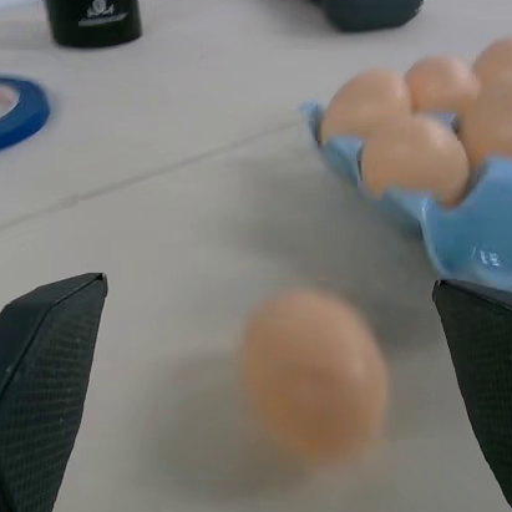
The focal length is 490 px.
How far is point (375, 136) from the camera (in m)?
0.18
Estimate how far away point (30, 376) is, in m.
0.07
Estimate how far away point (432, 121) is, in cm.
18.4
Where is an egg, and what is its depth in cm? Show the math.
Position in the image: (314, 370)
Opposite edges: (279, 296), (350, 457)
Apparent size = √((350 − 279)² + (457 − 296)²) = 176 px
Real size ≈ 4.3 cm
Distance from the camera = focal length × real size ÷ apparent size = 490 × 4.3 ÷ 176 = 12.0 cm
